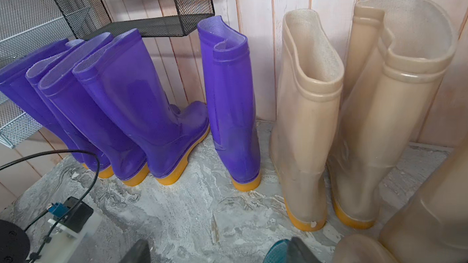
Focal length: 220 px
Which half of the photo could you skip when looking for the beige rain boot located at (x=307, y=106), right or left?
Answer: left
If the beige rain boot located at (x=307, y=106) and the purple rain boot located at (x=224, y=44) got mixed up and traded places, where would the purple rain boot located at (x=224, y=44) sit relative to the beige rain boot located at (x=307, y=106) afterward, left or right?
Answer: right
